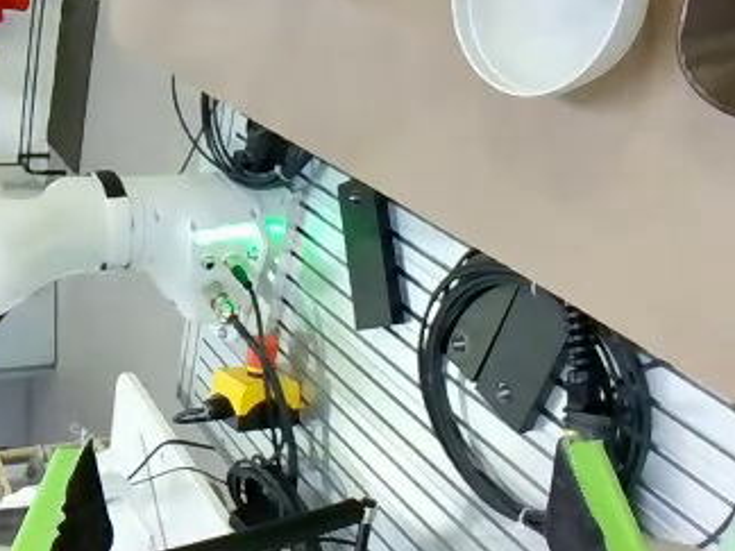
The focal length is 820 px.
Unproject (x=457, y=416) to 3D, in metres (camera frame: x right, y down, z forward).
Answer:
(0.081, 0.126, 0.729)

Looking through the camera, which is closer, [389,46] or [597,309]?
[597,309]

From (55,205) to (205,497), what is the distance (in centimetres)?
42.2

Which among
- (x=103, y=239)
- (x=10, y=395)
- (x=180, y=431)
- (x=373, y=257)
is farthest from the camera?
(x=10, y=395)

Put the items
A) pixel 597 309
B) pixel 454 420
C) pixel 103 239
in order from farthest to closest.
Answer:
pixel 103 239 > pixel 454 420 > pixel 597 309

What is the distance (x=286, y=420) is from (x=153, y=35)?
1.513 ft

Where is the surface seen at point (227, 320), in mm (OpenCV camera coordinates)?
(-158, 52, 925)

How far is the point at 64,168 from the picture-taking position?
4.085 metres

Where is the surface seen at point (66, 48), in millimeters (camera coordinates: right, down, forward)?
(-1504, -1135, 3830)

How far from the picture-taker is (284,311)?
0.953 metres

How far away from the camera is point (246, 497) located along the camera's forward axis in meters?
0.967

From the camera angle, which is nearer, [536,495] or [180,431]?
[536,495]

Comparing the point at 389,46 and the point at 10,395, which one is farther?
the point at 10,395

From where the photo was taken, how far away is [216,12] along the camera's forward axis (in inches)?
29.33

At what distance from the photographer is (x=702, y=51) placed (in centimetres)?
33.6

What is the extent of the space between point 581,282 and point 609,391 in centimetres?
17.4

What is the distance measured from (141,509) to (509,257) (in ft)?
2.950

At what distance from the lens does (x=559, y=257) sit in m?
0.440

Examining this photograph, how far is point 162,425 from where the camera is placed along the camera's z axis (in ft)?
3.733

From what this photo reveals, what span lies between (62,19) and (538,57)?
152.90 inches

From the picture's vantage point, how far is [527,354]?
0.641 meters

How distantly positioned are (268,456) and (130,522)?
0.384 metres

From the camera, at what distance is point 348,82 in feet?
1.921
